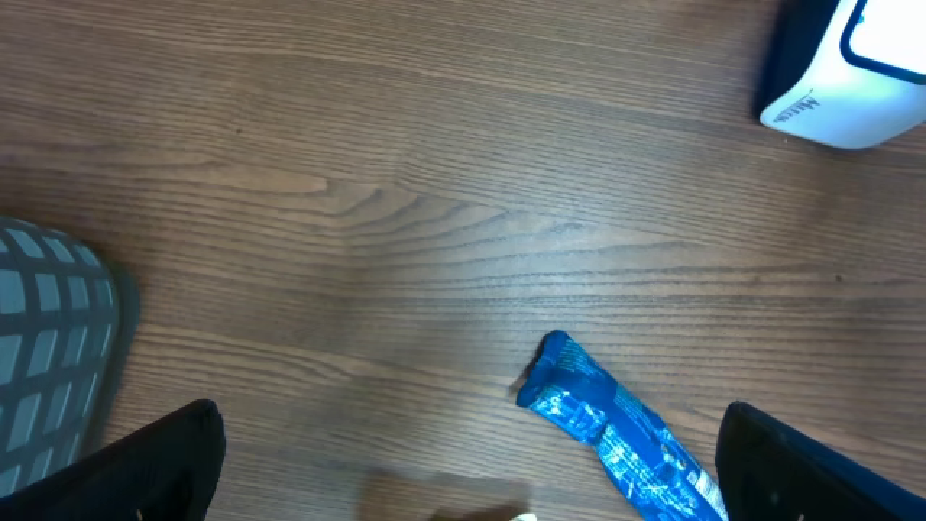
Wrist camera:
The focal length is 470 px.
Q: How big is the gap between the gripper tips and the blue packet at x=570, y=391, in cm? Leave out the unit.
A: 22.9
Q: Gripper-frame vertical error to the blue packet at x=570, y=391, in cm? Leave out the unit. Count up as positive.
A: -13.9
